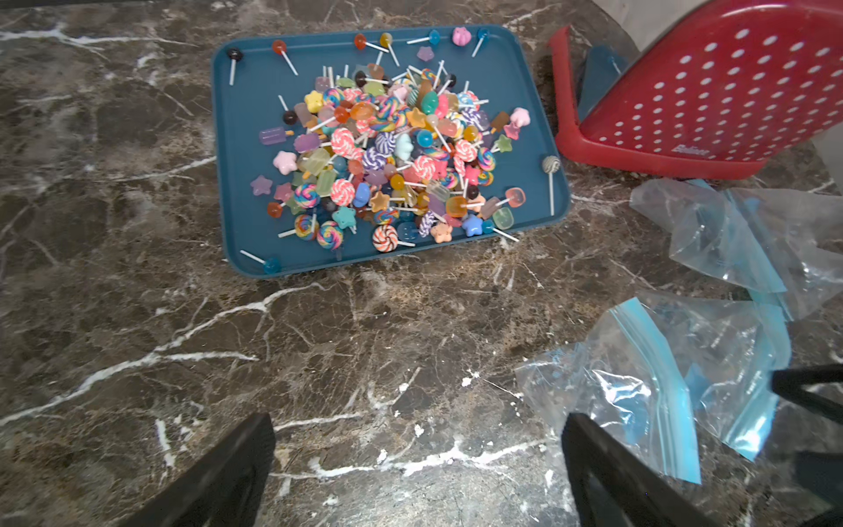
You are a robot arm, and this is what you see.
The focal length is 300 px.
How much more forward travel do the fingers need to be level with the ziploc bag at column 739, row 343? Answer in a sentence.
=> The fingertips would draw level with the ziploc bag at column 739, row 343 after a forward move of 7.2 in.
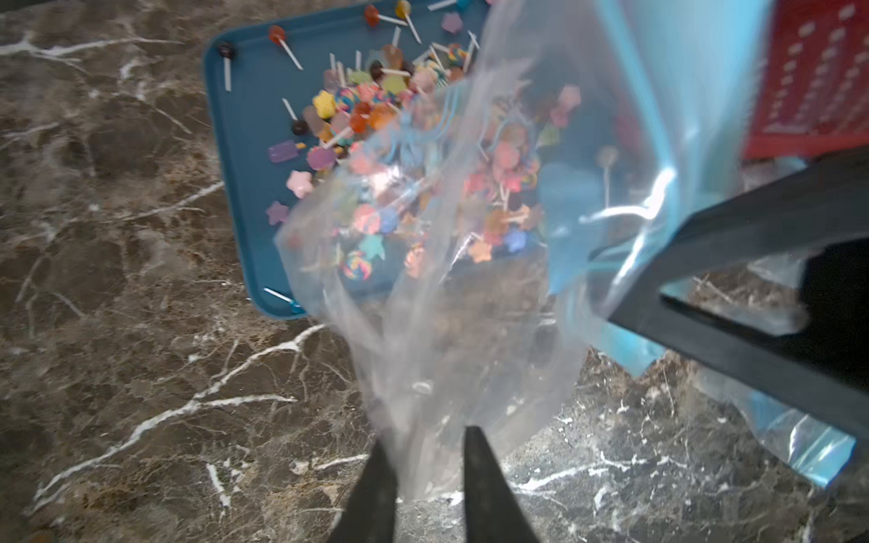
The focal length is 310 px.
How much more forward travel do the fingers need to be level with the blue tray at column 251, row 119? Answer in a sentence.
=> The fingertips would draw level with the blue tray at column 251, row 119 after a forward move of 10.4 in.
